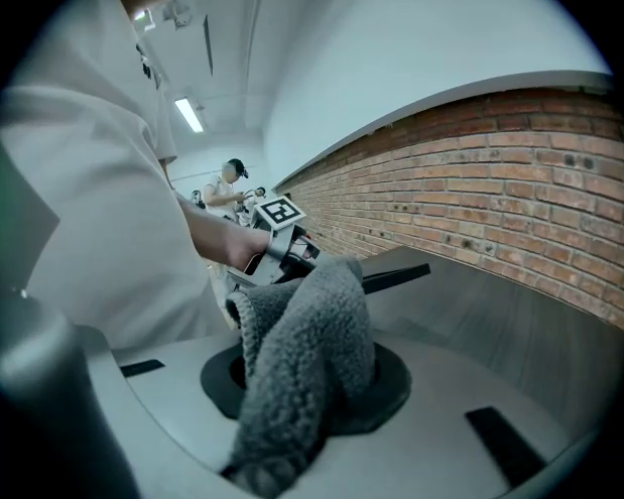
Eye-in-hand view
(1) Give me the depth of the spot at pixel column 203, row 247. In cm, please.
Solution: About 20.9cm
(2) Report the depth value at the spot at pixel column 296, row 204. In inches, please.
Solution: About 95.6in
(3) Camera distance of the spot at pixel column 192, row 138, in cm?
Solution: About 267.4cm
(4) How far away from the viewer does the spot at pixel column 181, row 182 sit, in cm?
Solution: About 293.3cm
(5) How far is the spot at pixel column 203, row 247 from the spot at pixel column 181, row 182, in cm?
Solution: About 441.5cm
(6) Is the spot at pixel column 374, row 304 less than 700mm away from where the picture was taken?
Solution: Yes
